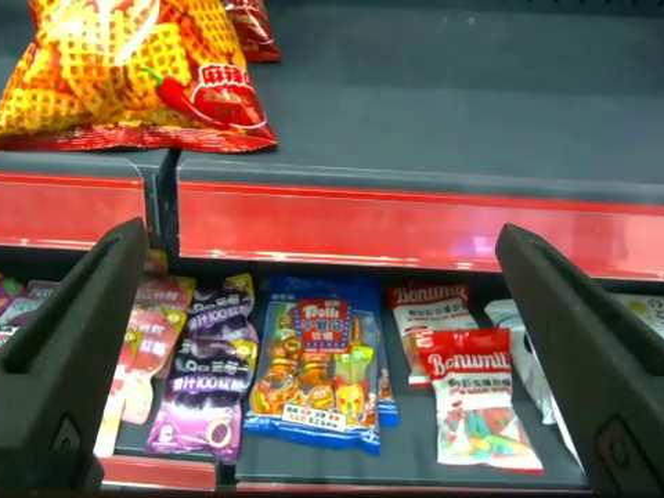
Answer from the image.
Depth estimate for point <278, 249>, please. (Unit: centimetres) around 21.0 centimeters
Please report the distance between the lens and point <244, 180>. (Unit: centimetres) around 20.5 centimeters
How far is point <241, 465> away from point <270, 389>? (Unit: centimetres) around 7.9 centimeters
